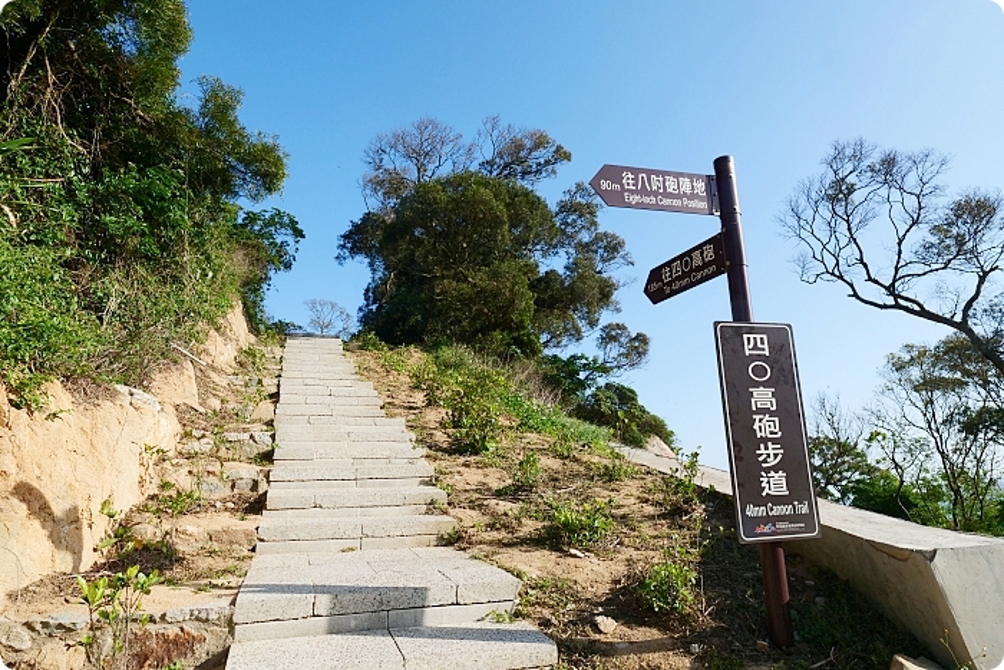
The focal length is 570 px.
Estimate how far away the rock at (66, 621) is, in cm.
271.7
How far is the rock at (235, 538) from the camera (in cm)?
409.0
